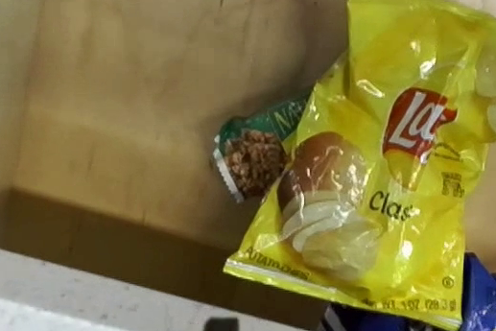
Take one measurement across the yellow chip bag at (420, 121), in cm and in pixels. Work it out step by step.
Physical size ~ 15.3 cm
Edges: (338, 303), (473, 8)
Size in pixels = sqrt((473 - 338)**2 + (303 - 8)**2) = 324 px
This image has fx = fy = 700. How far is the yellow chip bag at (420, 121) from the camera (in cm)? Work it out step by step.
Depth = focal length * physical size / size in pixels = 700 * 15.3 / 324 = 33.1 cm
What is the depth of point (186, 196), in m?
0.40
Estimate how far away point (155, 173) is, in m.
0.40
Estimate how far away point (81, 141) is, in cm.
39.1
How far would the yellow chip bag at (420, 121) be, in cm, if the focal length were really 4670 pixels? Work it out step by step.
Depth = focal length * physical size / size in pixels = 4670 * 15.3 / 324 = 220.5 cm
